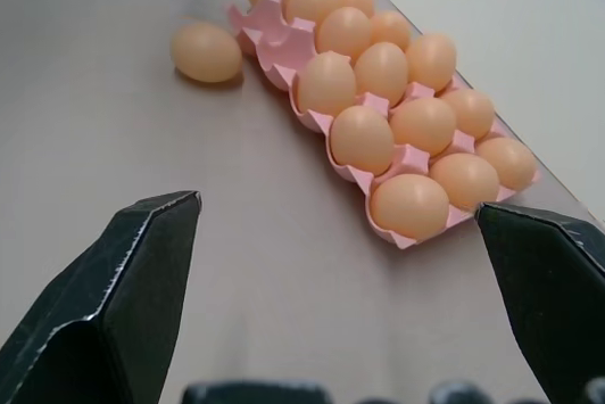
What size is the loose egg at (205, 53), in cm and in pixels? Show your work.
Real size ~ 4.8 cm
Edge pixels: (171, 53), (241, 53)
Size in pixels = 241 - 171 = 70 px
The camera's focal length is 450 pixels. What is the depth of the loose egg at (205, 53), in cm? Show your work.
Distance from the camera = focal length * real size / size in pixels = 450 * 4.8 / 70 = 30.9 cm
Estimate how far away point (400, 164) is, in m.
0.274
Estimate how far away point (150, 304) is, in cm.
7.0
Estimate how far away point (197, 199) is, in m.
0.100
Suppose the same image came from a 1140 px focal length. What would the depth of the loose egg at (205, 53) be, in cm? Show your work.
Distance from the camera = focal length * real size / size in pixels = 1140 * 4.8 / 70 = 78.2 cm
